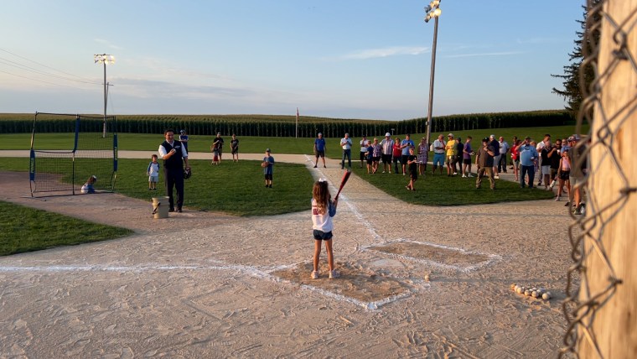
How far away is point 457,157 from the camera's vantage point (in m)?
24.1

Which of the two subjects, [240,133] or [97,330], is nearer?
[97,330]

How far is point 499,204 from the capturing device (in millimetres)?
15984

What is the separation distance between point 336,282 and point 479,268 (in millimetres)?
2556

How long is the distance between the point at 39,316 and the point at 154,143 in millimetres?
51348

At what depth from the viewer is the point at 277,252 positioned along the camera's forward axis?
364 inches

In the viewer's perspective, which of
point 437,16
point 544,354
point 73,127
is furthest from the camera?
point 73,127

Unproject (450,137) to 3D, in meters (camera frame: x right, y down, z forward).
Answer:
(6.15, -1.97, 22.97)

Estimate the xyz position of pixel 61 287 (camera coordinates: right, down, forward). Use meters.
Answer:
(-3.73, 1.57, 7.16)

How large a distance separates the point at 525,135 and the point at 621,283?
61686 millimetres

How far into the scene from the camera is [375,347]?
17.4 feet

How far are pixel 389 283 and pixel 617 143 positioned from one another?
626cm

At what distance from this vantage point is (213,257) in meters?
8.88

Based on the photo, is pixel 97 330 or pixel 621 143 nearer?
pixel 621 143

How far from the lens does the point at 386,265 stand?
8383 millimetres

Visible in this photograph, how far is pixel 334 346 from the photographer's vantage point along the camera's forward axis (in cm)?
533

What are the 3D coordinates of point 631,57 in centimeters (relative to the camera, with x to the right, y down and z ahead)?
(83, -32, 130)

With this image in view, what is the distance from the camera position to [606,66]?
1398 mm

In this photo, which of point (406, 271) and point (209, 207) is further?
point (209, 207)

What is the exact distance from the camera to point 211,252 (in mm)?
9328

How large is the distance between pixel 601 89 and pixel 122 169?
2715 cm

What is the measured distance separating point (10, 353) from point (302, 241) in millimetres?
5863

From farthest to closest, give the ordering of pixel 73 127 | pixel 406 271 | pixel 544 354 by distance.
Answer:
pixel 73 127 → pixel 406 271 → pixel 544 354
